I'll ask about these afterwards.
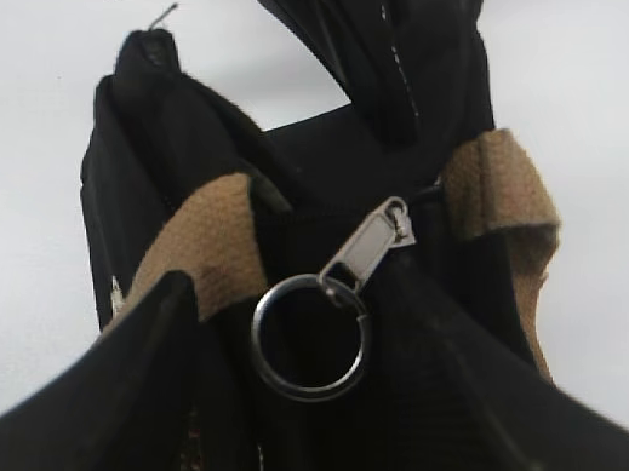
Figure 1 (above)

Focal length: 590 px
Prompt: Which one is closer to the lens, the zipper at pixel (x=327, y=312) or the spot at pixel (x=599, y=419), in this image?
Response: The spot at pixel (x=599, y=419)

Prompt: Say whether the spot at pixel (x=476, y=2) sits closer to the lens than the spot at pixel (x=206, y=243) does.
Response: No

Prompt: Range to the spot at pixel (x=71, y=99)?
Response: 320 mm

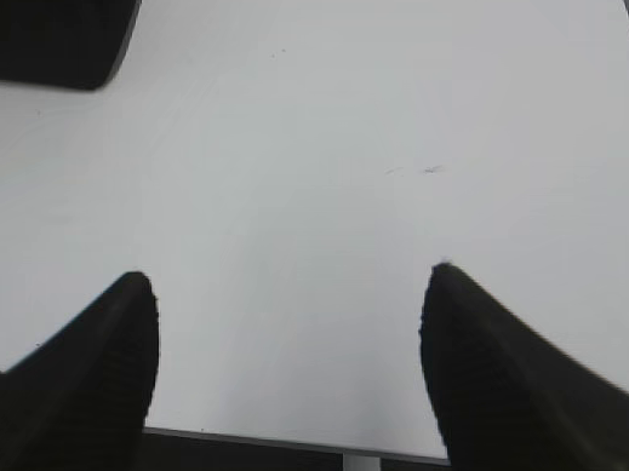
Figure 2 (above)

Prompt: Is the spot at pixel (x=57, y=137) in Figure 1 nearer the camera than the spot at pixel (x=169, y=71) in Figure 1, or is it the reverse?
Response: The spot at pixel (x=169, y=71) in Figure 1

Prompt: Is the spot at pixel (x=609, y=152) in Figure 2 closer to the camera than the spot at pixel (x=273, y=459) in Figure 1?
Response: No

